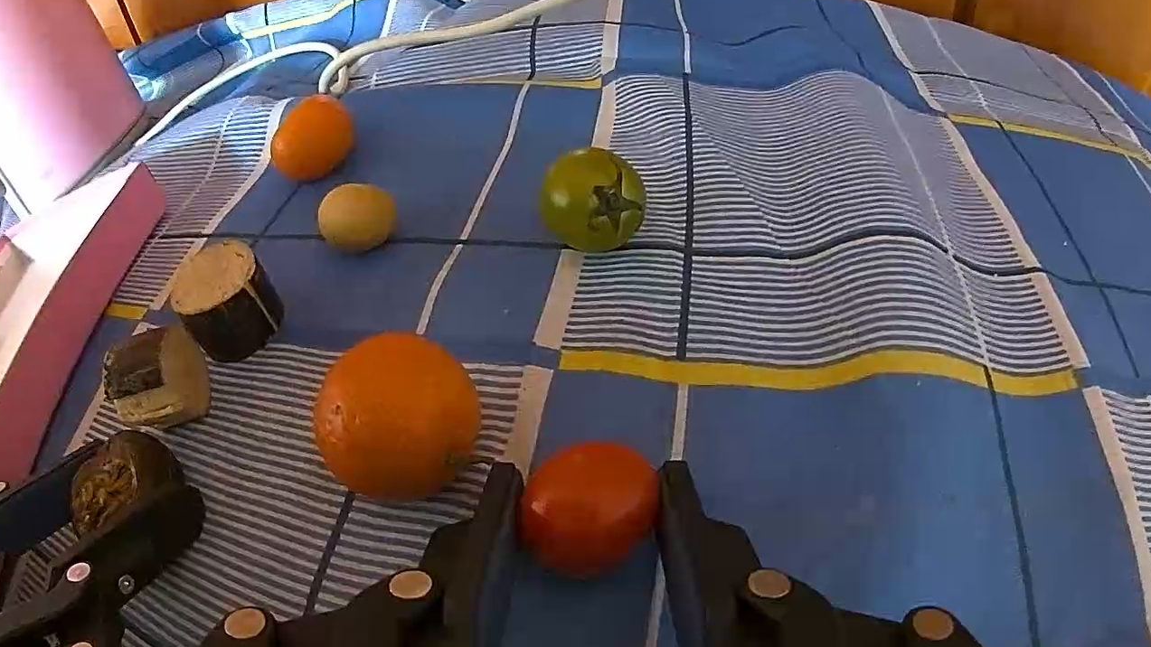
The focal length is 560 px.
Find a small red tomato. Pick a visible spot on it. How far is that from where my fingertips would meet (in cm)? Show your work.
Where the fingertips would meet: pixel (592, 483), depth ≈ 12.9 cm
Small red tomato: pixel (589, 506), depth ≈ 10.2 cm
Ahead = object depth - fingertip depth = 10.2 - 12.9 = -2.7 cm
Right of the fingertips ≈ -0.1 cm
Down from the fingertips ≈ -0.3 cm
Total distance = √(ahead² + right² + down²) = √((-2.7)² + (-0.1)² + (-0.3)²) = 2.7 cm
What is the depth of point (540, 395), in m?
0.144
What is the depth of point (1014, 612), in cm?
8.7
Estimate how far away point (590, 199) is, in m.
0.160
